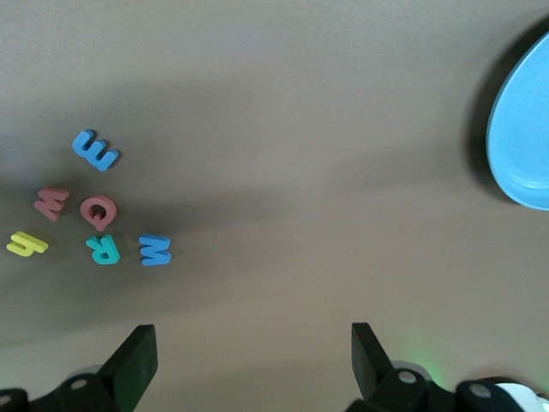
The distance from the camera to pixel (290, 27) is 277mm.
The segment joining pixel (301, 395) and pixel (150, 81) has a length of 479mm.
Judging by eye, pixel (202, 298) is 407mm from the camera.
The Euclidean distance from pixel (15, 52) to pixel (290, 27) measures 231mm.
In this image, the depth of pixel (150, 81) is roughly 291mm.
The z-distance from the camera to pixel (253, 88) is 298mm.
